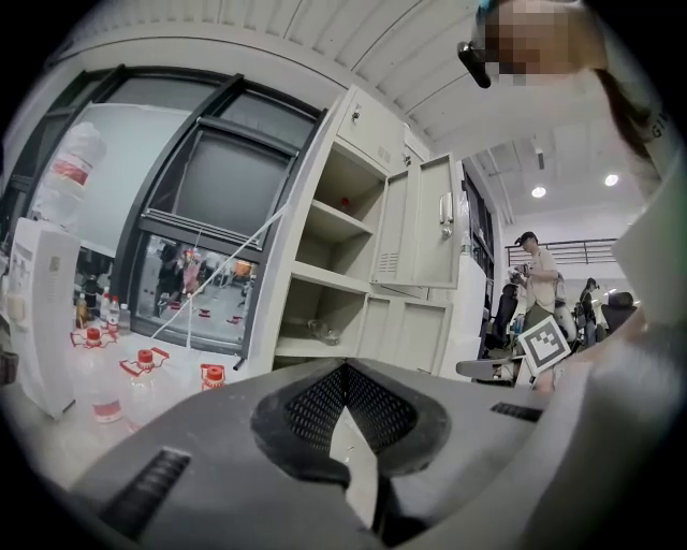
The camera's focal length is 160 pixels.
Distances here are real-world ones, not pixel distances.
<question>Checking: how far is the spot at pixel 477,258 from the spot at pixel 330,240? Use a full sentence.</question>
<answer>The distance separating the spot at pixel 477,258 and the spot at pixel 330,240 is roughly 4072 mm.</answer>
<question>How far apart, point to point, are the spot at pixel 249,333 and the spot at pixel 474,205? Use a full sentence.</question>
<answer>The spot at pixel 474,205 lies at a distance from the spot at pixel 249,333 of about 5592 mm.</answer>
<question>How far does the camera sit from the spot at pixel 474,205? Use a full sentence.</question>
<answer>The estimated depth of the spot at pixel 474,205 from the camera is 3651 mm.</answer>
